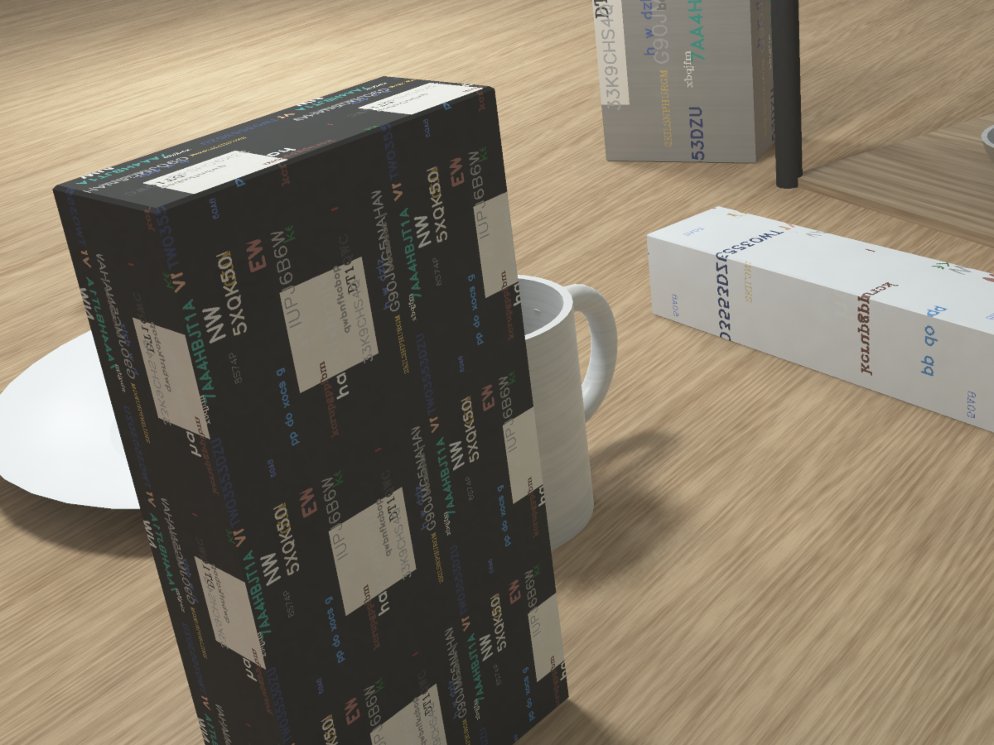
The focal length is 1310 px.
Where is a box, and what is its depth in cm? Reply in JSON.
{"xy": [332, 417], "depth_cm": 28.5}
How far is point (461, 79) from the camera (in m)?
1.118
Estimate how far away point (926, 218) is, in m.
0.672
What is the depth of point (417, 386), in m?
0.302
